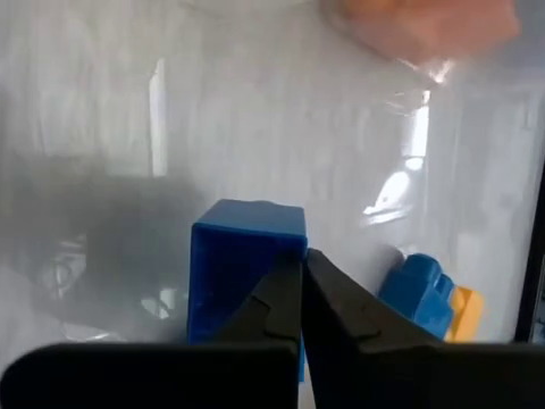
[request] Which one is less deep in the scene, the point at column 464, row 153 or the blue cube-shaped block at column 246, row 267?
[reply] the blue cube-shaped block at column 246, row 267
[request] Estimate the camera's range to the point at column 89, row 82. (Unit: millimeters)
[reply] 133 mm
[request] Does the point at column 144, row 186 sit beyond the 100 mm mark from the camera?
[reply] yes
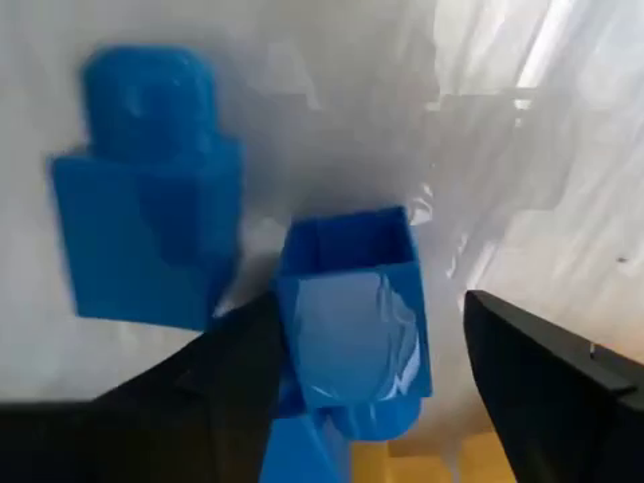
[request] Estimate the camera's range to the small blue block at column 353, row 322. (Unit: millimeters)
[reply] 94 mm
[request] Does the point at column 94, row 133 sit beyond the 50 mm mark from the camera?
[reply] yes
